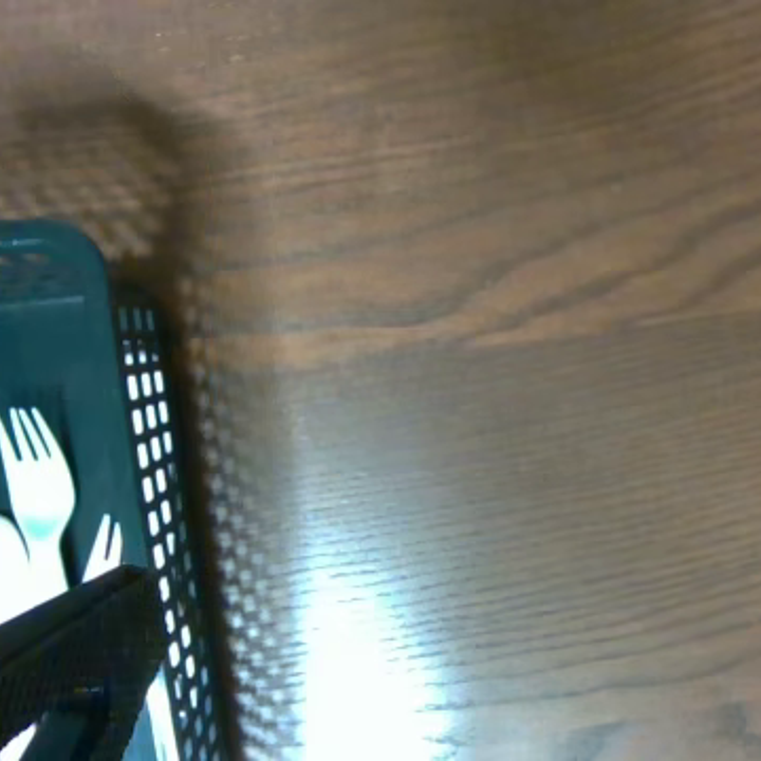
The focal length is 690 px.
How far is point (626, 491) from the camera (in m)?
0.308
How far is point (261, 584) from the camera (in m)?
0.302
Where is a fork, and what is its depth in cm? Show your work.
Location: (41, 487)
Opposite edges: (14, 508), (74, 495)
Apparent size = sqrt((74 - 14)**2 + (508 - 495)**2) = 61 px
Actual size ~ 2.5 cm
Distance = focal length * actual size / apparent size = 690 * 2.5 / 61 = 28.3 cm
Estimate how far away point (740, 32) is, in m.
0.297
